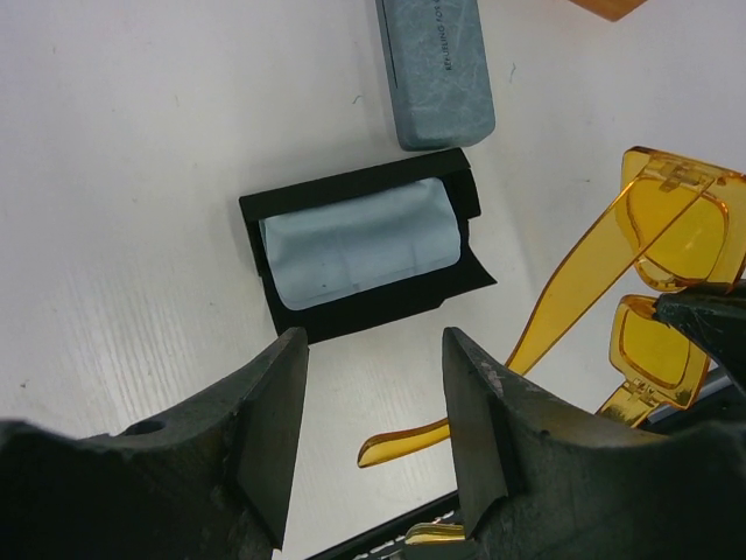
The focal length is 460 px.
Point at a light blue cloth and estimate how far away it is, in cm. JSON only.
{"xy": [335, 251], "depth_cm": 31.3}
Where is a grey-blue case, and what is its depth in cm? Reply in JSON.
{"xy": [434, 41], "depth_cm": 31.3}
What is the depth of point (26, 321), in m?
0.27
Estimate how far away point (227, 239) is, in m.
0.30
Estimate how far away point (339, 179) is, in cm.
30.1
